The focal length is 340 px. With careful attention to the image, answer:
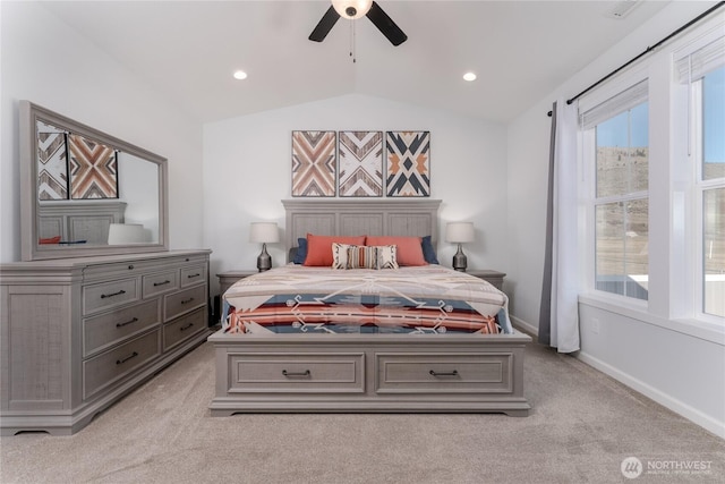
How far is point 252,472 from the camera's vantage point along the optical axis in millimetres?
1546

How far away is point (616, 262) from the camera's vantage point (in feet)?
9.12

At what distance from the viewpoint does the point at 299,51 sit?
3.16 meters

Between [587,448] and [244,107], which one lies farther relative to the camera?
[244,107]

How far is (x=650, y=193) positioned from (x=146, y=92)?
423cm

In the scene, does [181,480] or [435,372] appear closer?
[181,480]

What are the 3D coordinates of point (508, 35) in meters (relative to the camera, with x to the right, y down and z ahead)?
(1.15, -1.63, 2.71)

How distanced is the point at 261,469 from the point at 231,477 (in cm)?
13

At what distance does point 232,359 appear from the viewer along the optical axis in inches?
80.5

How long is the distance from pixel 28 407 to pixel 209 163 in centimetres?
314

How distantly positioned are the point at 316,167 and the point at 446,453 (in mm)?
3449

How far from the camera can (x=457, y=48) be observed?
2.98 metres

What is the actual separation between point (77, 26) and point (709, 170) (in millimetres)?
4238

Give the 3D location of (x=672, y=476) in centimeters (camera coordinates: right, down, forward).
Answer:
(137, 104, 152)

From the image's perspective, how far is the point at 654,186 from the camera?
2.27 m

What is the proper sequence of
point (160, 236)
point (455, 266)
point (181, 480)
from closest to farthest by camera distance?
point (181, 480) < point (160, 236) < point (455, 266)

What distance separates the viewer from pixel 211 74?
10.8 feet

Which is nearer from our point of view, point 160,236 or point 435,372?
point 435,372

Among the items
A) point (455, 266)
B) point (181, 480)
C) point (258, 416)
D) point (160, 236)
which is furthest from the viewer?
point (455, 266)

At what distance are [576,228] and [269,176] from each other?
11.2 feet

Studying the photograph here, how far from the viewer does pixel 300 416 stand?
2.03 metres

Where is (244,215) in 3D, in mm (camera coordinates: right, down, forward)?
(-1502, -331, 4359)

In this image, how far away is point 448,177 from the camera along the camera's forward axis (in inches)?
173
